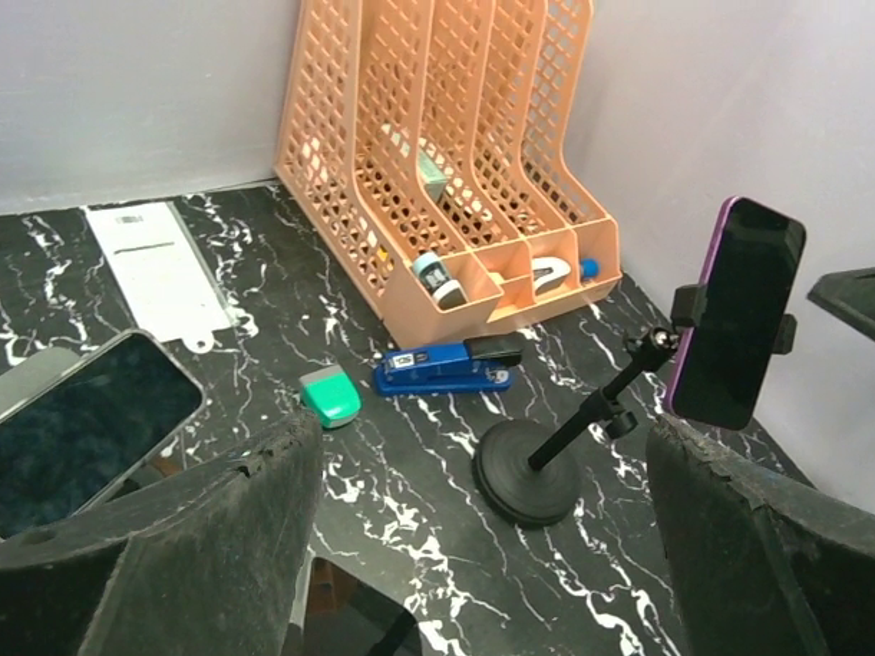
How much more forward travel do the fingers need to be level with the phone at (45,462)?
For the fingertips to be even with the phone at (45,462), the arm must advance 10.0 centimeters.

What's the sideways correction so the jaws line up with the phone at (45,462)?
The off-center distance of the phone at (45,462) from the gripper centerline is 26.4 centimeters left.

